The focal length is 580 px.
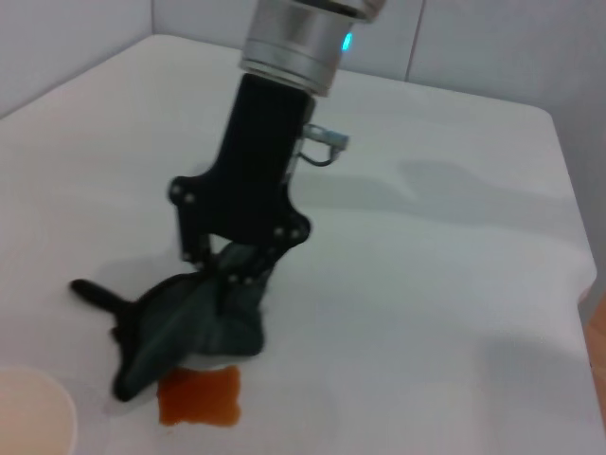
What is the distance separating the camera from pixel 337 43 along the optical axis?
31.5cm

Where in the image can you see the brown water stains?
(199,397)

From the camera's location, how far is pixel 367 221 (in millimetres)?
528

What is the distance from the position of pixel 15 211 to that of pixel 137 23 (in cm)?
44.3

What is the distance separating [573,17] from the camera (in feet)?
2.433

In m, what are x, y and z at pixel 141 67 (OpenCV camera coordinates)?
(-0.202, -0.211, 0.756)

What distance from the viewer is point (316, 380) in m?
0.369

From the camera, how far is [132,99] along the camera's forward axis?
0.676 m

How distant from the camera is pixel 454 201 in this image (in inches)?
22.72

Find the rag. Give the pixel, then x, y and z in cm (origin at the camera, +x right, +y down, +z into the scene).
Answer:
[180, 327], at (-6.9, 5.8, 34.3)

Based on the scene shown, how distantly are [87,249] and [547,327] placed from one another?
13.96 inches

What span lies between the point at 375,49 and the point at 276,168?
56.0 cm

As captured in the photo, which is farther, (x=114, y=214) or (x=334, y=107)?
(x=334, y=107)

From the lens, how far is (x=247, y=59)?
0.316 meters

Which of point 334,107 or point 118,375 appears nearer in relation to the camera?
point 118,375

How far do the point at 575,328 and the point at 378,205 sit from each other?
0.199 metres

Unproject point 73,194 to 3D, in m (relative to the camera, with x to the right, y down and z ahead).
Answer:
(-0.193, -0.031, 0.503)

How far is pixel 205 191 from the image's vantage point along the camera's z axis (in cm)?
33.4

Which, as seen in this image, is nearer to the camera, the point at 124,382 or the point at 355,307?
the point at 124,382
